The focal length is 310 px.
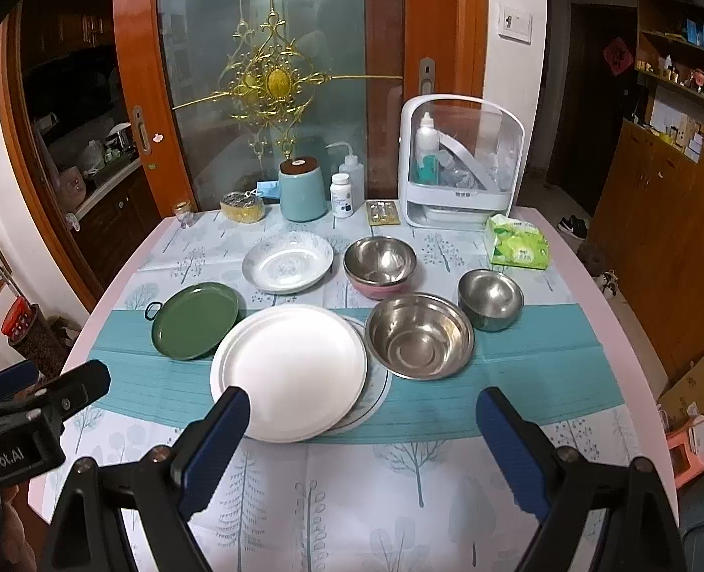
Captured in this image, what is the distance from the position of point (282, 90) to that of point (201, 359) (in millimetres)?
618

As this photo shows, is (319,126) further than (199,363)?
Yes

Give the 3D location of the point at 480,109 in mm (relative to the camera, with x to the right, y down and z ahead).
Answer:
(299, -424, 591)

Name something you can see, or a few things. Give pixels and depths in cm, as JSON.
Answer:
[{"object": "large white plate", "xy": [289, 370], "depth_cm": 42.1}, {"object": "large steel bowl", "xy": [419, 335], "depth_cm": 45.0}, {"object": "pink-sided steel bowl", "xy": [380, 264], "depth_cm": 52.5}, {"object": "white patterned dish", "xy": [286, 262], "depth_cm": 59.2}, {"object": "green plate", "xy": [194, 319], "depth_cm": 49.2}, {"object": "small steel bowl", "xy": [490, 297], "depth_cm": 46.0}]

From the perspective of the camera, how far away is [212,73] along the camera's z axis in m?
0.574

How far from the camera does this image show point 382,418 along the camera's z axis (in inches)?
14.25

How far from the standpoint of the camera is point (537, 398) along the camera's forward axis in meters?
0.357

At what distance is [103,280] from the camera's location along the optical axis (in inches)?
46.66

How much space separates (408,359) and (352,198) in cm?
43.3

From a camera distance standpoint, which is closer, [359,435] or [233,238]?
[359,435]

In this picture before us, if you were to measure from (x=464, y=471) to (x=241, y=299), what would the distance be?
1.490ft

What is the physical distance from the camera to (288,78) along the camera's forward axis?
1.949ft

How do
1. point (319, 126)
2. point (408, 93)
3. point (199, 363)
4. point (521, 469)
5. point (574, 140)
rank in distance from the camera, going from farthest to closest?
point (574, 140)
point (319, 126)
point (408, 93)
point (199, 363)
point (521, 469)

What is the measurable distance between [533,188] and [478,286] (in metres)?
2.835

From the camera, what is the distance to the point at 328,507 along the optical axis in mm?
279

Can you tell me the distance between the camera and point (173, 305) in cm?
50.4

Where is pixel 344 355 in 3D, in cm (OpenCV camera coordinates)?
(-1.1, 10.1, 43.5)

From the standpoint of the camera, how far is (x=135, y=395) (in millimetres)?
381
